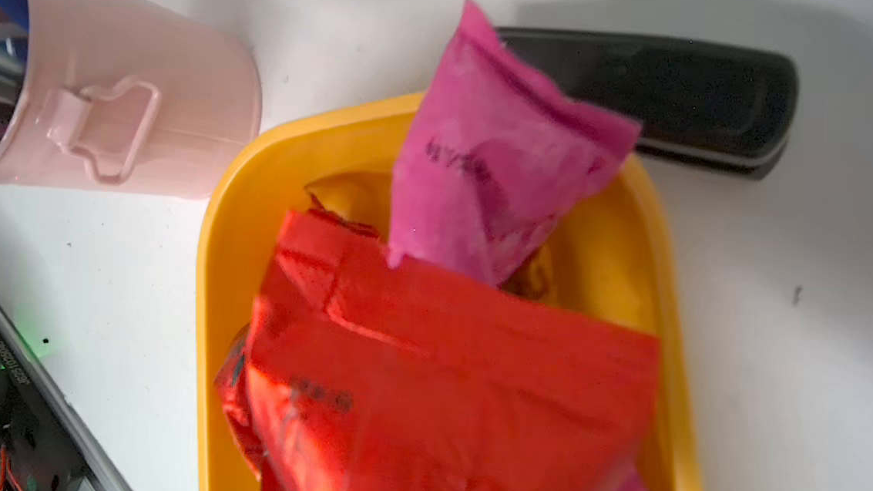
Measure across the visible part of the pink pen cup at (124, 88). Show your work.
Physical size ~ 10.7 cm
Endpoints: (27, 69), (259, 116)
Size in the image = sqrt((259 - 27)**2 + (116 - 69)**2) = 237 px
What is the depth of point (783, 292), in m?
0.168
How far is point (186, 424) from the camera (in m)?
0.285
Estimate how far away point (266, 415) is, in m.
0.074
